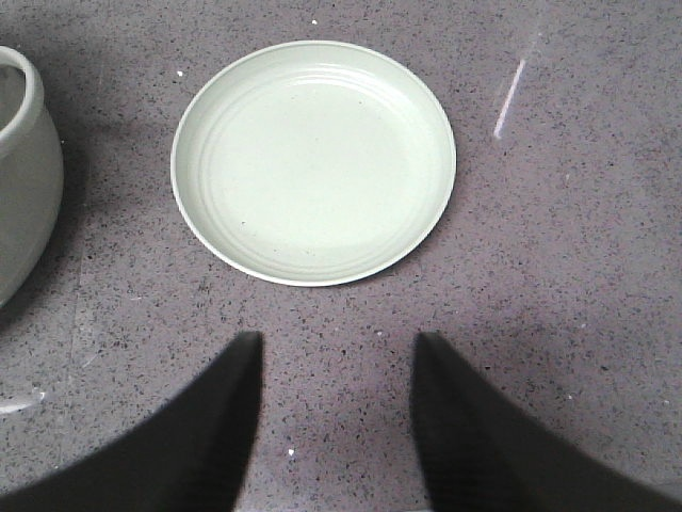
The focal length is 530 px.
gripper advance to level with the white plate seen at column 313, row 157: 11.1 in
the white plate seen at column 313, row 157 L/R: left
